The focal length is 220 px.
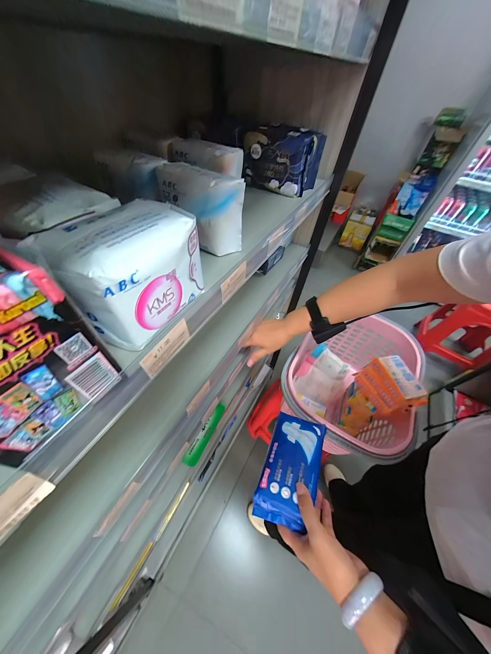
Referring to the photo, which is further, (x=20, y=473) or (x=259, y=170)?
(x=259, y=170)

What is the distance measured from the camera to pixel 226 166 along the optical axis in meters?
0.337

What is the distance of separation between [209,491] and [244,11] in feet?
3.854

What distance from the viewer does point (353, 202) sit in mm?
2102

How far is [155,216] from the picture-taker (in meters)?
0.176

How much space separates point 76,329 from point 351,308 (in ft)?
1.298

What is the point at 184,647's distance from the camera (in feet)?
2.478

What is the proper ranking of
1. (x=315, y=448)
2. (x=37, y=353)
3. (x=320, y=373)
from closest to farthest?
(x=37, y=353)
(x=315, y=448)
(x=320, y=373)

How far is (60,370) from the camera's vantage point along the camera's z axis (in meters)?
0.124

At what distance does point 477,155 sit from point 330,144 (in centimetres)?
161.8

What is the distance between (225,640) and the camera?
0.768 meters

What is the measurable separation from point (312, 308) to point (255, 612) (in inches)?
50.21

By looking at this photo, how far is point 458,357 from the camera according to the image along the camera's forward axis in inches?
53.28

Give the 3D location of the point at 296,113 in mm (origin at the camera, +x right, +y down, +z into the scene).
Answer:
(107, -449, 459)

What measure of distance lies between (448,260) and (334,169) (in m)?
0.377

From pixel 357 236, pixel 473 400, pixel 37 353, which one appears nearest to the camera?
pixel 37 353

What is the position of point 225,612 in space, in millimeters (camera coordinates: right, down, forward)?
(-76, 1109, 850)

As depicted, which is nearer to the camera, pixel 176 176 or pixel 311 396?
pixel 176 176

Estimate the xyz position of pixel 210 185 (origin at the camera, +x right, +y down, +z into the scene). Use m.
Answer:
(-0.038, -0.152, 0.234)

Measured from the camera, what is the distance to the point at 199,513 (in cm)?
85.3

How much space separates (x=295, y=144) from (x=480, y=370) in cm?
138.9

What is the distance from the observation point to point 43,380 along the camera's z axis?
0.118m

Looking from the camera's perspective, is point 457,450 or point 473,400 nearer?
point 457,450
